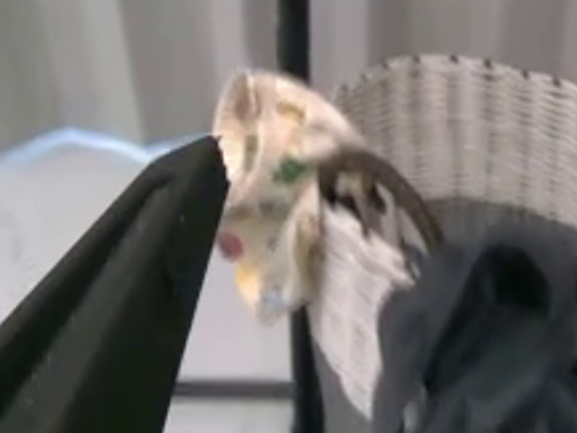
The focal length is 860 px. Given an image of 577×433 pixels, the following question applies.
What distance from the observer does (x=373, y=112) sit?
72.9 cm

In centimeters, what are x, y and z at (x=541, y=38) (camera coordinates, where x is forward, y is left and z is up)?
(130.1, -39.5, 28.1)

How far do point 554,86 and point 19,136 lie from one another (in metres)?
0.997

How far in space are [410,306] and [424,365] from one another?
31 millimetres

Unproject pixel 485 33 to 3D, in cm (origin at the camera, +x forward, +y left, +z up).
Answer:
(129.0, -30.1, 28.3)

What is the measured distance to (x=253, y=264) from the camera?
61.0cm

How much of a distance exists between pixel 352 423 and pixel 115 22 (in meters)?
0.924

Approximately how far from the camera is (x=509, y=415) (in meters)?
0.400

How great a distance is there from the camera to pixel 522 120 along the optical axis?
2.578ft

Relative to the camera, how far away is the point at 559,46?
130.9 cm

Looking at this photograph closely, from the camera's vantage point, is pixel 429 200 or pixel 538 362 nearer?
pixel 538 362

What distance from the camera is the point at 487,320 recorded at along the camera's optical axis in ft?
1.360

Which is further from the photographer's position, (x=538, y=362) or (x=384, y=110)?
(x=384, y=110)

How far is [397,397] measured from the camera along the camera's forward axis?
17.21 inches

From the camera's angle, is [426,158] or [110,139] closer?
[426,158]

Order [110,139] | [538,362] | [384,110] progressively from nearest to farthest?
[538,362] < [384,110] < [110,139]

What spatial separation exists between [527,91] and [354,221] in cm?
32.4

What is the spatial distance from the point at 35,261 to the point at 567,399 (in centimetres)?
99.6

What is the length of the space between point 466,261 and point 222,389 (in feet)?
2.274

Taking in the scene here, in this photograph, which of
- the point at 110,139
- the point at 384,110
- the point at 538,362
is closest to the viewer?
the point at 538,362

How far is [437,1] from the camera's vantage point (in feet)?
4.225

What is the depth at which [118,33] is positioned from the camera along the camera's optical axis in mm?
1376

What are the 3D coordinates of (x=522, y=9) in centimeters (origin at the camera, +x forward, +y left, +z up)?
(126.4, -35.4, 31.7)
